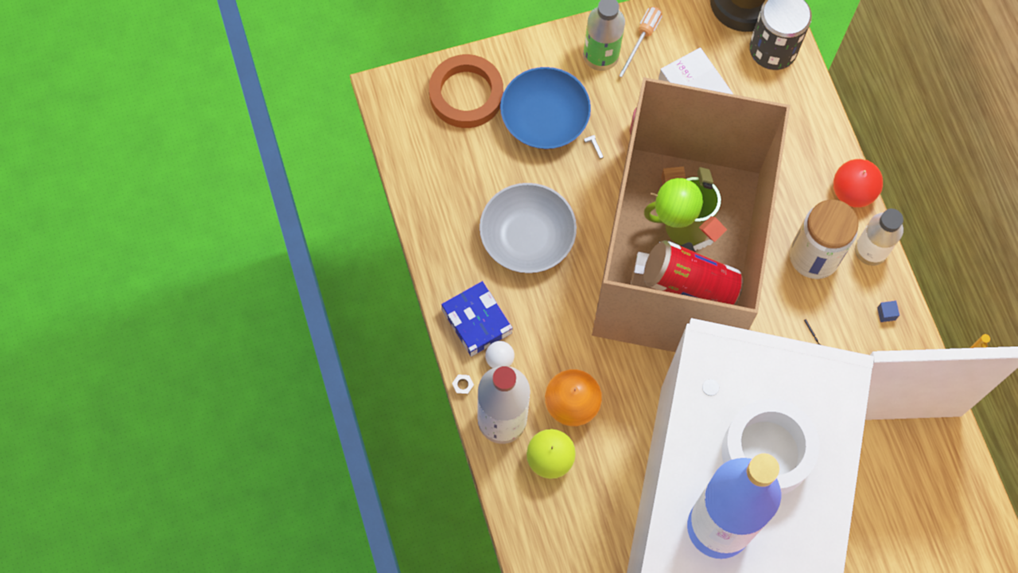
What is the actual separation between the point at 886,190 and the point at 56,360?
5.035 ft

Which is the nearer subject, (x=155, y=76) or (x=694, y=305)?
(x=694, y=305)

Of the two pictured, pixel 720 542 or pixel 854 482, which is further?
pixel 854 482

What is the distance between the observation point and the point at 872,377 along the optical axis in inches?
75.78

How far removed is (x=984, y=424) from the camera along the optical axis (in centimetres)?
261.2

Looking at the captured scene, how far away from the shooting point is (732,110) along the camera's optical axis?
6.838 ft

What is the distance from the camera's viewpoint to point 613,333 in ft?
6.999

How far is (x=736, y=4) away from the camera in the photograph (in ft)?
7.564

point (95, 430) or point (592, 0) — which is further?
point (592, 0)

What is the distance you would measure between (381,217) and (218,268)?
319 mm

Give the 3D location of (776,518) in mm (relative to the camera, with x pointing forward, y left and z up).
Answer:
(1794, -314, -272)

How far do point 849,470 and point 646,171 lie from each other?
2.015ft

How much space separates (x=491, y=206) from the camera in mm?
2199

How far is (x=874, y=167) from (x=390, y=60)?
114.8cm

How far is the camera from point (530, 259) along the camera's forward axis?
2196 millimetres

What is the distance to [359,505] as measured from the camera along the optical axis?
1.588m

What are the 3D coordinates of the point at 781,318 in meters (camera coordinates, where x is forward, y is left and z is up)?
(2.177, -0.387, -0.046)
